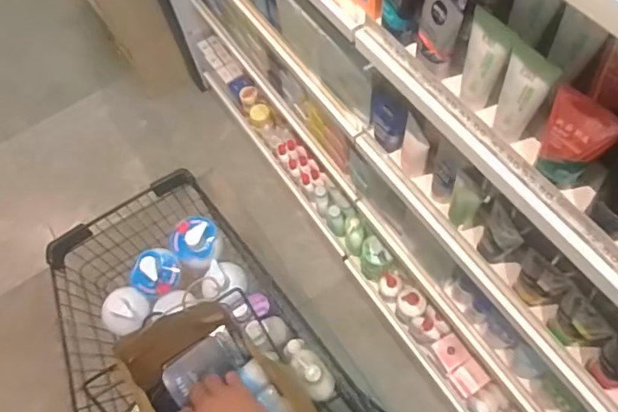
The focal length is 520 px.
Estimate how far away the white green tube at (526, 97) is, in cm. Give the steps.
Endpoints: (543, 56), (495, 130)
Real span ≈ 10.1 cm
Span in the image = √((543 − 495)² + (130 − 56)²) = 88 px
Depth = focal length × real span ÷ span in the image = 520 × 10.1 ÷ 88 = 59.7 cm
